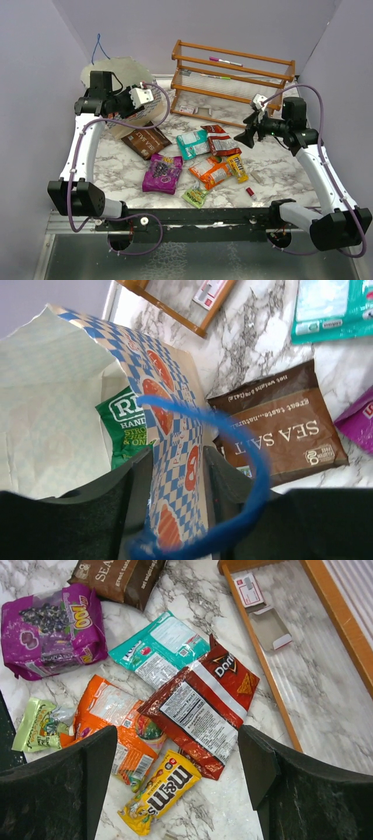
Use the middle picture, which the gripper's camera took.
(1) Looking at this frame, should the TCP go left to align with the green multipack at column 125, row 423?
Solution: Yes
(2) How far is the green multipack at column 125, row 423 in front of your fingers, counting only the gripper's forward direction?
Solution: Approximately 0.192 meters
